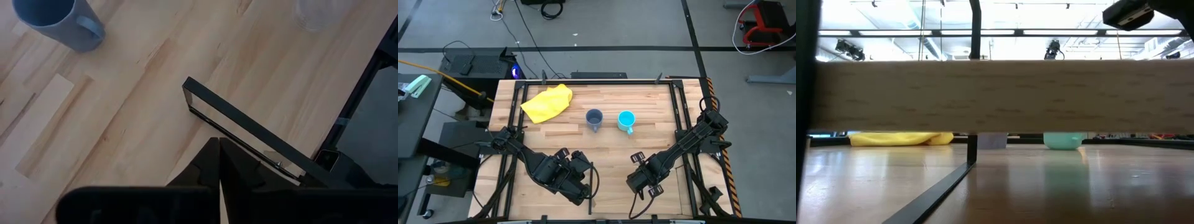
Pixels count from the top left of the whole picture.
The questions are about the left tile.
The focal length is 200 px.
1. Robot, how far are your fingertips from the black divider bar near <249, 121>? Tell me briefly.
approx 7.1 cm
